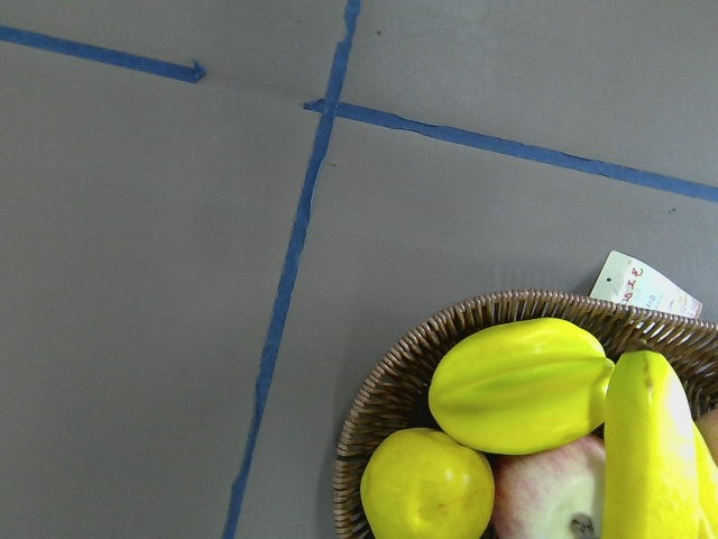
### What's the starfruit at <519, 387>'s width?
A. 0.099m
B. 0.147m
A. 0.099m

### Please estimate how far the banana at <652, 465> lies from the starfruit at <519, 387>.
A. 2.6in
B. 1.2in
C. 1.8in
A. 2.6in

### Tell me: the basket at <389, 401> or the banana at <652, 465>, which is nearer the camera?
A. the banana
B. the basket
A. the banana

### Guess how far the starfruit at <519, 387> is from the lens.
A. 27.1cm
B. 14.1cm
A. 27.1cm

